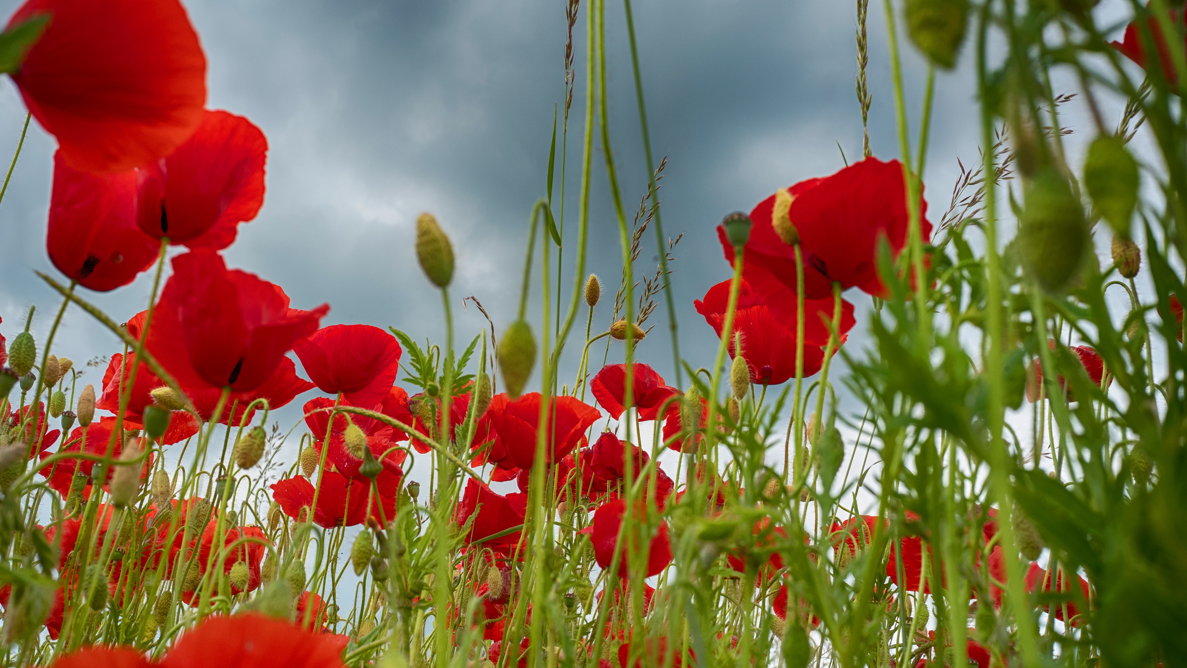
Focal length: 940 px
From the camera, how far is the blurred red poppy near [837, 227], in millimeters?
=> Approx. 304mm
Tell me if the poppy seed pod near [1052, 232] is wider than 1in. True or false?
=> False
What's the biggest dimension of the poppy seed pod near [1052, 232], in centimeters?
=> Approx. 2.1cm
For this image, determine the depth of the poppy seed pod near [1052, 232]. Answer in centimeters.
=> Approx. 15.7cm
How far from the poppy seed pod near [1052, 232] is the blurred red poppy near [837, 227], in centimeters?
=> Approx. 14.9cm
